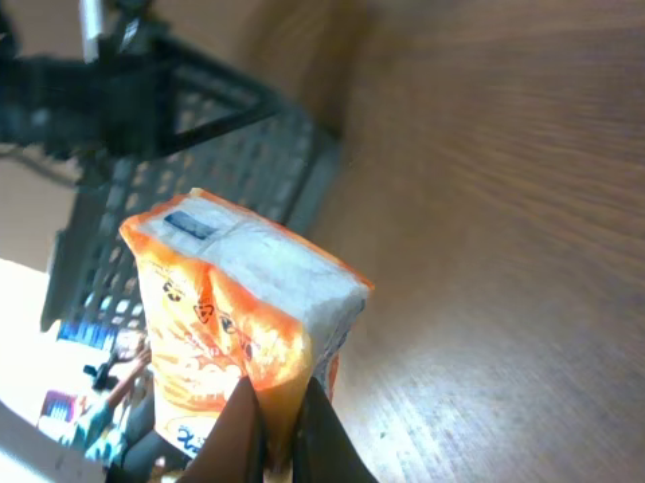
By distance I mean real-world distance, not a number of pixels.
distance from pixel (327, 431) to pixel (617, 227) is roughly 0.178 m
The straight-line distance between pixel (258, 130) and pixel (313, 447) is 0.472 m.
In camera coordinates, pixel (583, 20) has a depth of 0.244 m.
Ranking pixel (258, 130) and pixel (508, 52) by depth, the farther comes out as pixel (258, 130).
